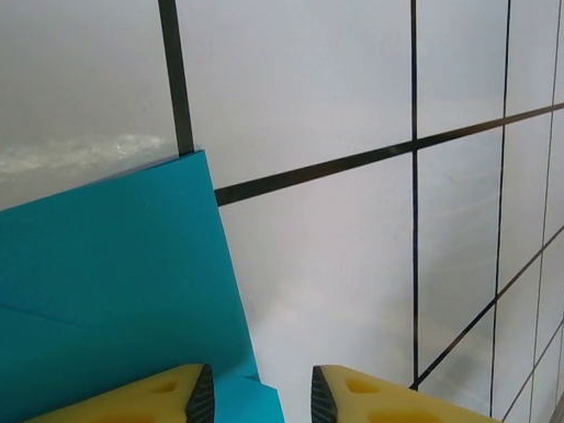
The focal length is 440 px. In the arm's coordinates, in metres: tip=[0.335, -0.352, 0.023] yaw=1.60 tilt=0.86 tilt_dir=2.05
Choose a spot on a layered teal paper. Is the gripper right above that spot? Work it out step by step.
Layered teal paper: pixel (54, 300)
Where the gripper would land: (227, 367)
Gap right in the image: about -0.037 m
Gap up in the image: about 0.024 m
Image right, in the arm's axes = (cos(yaw), sin(yaw)) = (cos(1.60), sin(1.60)) = (-0.029, 1.000)
Image up, in the arm's axes = (-sin(yaw), cos(yaw)) = (-1.000, -0.029)
Move = gap right * image right + gap up * image up = -0.037 * (-0.029, 1.000) + 0.024 * (-1.000, -0.029) = (-0.023, -0.038) m
New position = tip + move = (0.335, -0.352) + (-0.023, -0.038) = (0.312, -0.390) m
Length of the move = sqrt((-0.023)^2 + (-0.038)^2) = 0.044 m
Lined up (within 0.02 m)? 0.044 >= 0.02, so no
